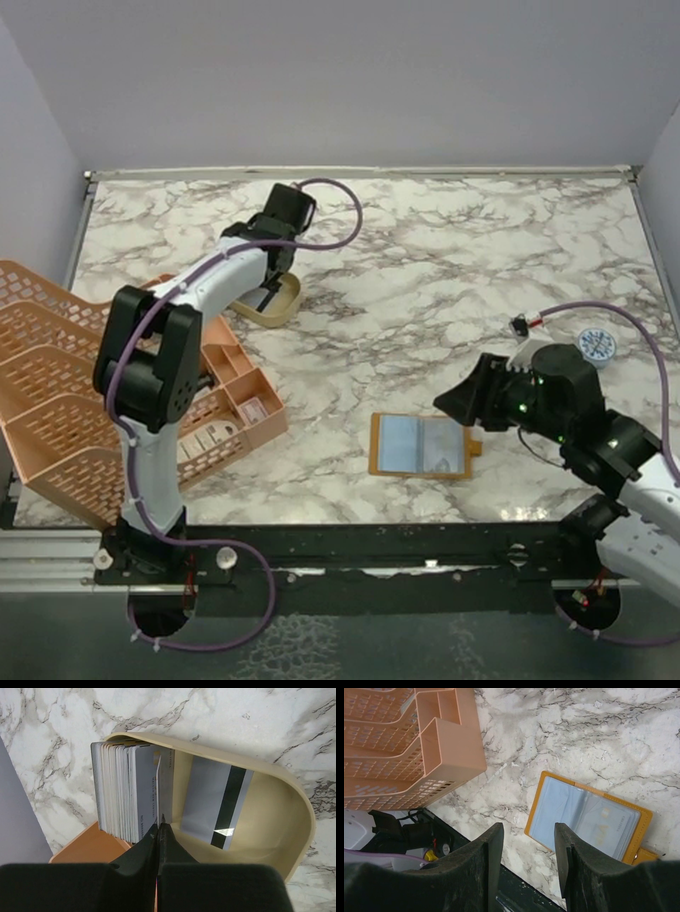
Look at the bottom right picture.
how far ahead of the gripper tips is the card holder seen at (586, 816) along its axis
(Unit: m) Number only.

0.062

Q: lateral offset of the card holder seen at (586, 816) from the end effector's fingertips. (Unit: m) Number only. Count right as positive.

0.067

